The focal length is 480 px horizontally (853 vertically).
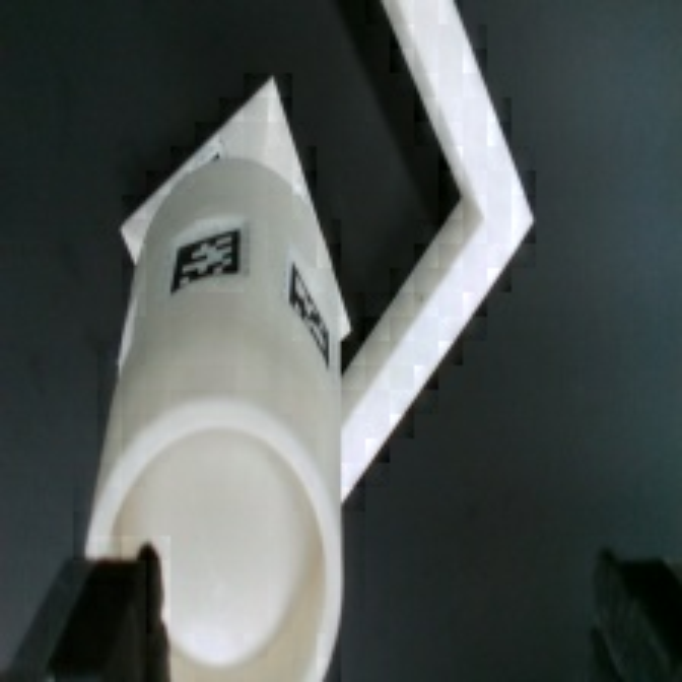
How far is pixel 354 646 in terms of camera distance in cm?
32.4

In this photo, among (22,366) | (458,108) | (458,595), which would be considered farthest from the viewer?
(458,595)

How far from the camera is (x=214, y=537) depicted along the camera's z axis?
0.415 ft

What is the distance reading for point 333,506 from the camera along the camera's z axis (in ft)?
0.399

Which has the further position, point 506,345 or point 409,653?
point 409,653

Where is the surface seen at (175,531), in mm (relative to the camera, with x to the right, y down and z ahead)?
(-44, 29, 125)

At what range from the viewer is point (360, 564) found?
312mm

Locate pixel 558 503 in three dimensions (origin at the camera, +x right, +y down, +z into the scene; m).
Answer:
(0.144, 0.064, 0.326)

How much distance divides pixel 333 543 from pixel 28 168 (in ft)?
0.666

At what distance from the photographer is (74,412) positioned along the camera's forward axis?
0.860 ft

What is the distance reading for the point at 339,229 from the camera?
265mm

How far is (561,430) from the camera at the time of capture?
0.315 m

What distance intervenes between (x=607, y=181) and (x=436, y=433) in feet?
0.429

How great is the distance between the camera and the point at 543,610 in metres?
0.343

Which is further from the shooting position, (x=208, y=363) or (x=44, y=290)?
(x=44, y=290)

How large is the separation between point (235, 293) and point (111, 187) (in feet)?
0.457

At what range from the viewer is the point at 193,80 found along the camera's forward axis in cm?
23.8

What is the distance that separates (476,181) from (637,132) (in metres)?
0.116

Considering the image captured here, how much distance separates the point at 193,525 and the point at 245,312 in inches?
1.36

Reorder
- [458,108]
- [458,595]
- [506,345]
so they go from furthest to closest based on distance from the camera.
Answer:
[458,595] → [506,345] → [458,108]

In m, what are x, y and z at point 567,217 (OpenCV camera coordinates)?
(0.131, -0.039, 0.285)

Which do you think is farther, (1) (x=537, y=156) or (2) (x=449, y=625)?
(2) (x=449, y=625)

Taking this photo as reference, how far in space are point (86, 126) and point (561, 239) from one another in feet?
0.857
